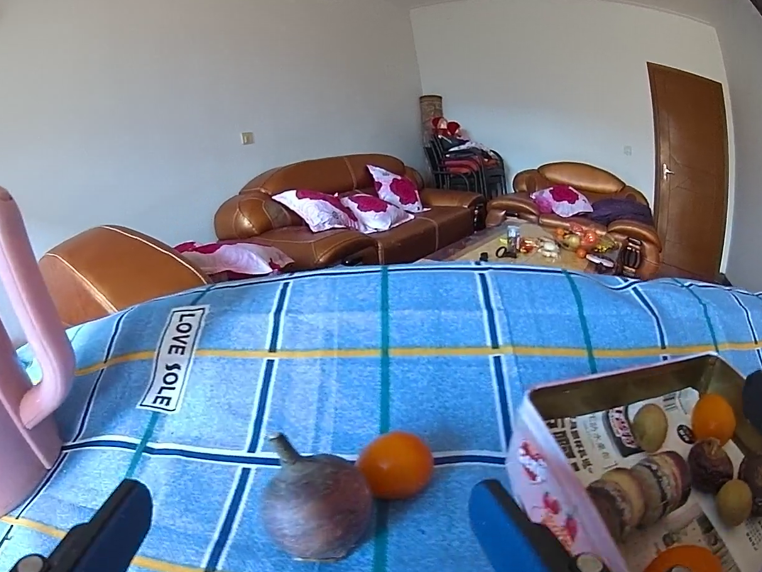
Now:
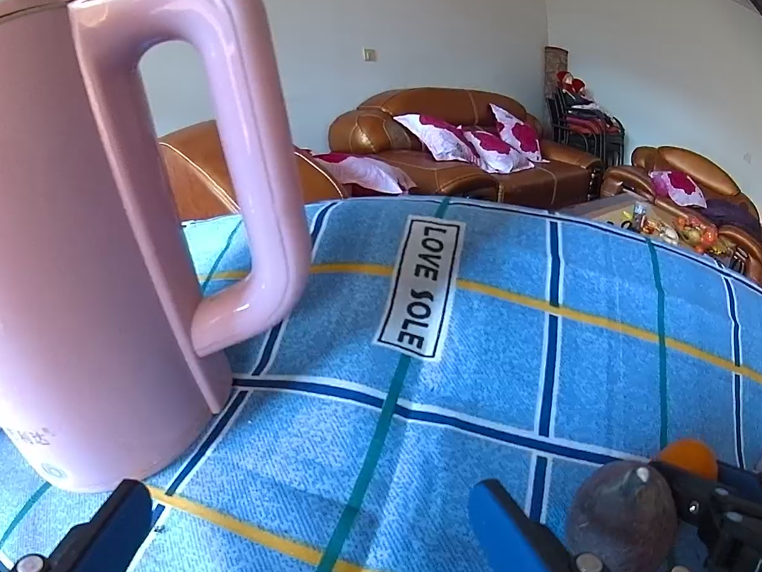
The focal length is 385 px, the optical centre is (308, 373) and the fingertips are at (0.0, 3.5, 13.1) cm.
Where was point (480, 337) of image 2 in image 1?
[206, 389]
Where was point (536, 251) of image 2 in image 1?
[261, 312]
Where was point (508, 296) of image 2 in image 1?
[233, 353]
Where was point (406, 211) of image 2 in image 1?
[171, 305]
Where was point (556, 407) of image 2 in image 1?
[265, 429]
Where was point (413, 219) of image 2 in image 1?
[174, 311]
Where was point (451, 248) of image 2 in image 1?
[196, 327]
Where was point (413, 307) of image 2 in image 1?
[166, 377]
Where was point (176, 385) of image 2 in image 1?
[16, 449]
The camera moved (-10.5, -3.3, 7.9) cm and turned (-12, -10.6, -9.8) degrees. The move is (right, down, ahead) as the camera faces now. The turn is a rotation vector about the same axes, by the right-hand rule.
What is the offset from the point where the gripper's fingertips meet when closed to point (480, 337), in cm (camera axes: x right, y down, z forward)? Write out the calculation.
Match in image 1: (206, 389)
Lens distortion: too large to triangulate
Estimated depth ~ 18.0 cm
Right of the camera ~ 8.6 cm
Down from the camera ~ -1.8 cm
From the fingertips = (right, down, depth) - fingertips = (8.6, -1.8, 18.0) - (0.0, 3.5, 13.1) = (8.6, -5.3, 4.9) cm
Between the fingers? no
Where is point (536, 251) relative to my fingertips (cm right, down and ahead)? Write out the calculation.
Match in image 1: (261, 312)
Lens distortion: too large to triangulate
Estimated depth ~ 19.1 cm
Right of the camera ~ 13.5 cm
Down from the camera ~ -7.2 cm
From the fingertips = (right, down, depth) - fingertips = (13.5, -7.2, 19.1) - (0.0, 3.5, 13.1) = (13.5, -10.7, 6.0) cm
Between the fingers? no
